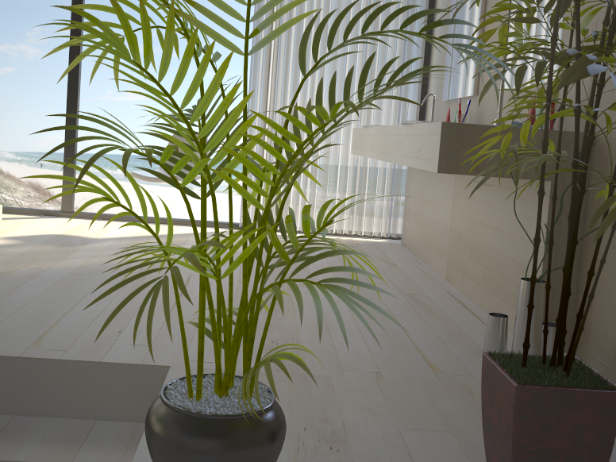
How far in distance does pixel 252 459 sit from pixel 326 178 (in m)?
3.74

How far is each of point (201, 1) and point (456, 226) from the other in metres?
12.4

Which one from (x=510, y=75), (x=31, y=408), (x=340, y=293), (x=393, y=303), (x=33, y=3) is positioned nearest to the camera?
(x=340, y=293)

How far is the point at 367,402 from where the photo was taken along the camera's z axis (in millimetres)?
1905

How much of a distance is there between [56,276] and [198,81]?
7.28ft

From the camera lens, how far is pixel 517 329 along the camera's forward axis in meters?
2.27

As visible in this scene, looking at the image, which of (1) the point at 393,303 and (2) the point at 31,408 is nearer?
(2) the point at 31,408

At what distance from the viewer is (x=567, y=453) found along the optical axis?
134cm

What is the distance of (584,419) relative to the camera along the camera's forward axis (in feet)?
4.35

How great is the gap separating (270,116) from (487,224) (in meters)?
2.17

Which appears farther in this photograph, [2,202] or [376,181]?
[2,202]

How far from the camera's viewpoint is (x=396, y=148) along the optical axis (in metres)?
3.17

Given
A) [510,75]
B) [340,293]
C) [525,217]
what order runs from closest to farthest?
[340,293], [525,217], [510,75]

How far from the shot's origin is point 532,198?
2.60 metres

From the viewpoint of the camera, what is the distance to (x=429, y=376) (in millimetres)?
2154

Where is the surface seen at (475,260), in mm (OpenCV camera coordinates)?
(761, 133, 3229)

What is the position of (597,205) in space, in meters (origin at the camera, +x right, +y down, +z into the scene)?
(0.97, -0.09, 2.39)

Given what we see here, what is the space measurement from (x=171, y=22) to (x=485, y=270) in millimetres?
2336

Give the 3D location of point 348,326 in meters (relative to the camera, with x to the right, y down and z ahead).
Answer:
(0.15, 0.35, 2.64)

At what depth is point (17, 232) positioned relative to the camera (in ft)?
13.5

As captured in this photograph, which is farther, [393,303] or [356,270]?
[393,303]

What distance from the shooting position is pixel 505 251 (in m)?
2.86

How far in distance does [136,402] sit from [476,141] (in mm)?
1386
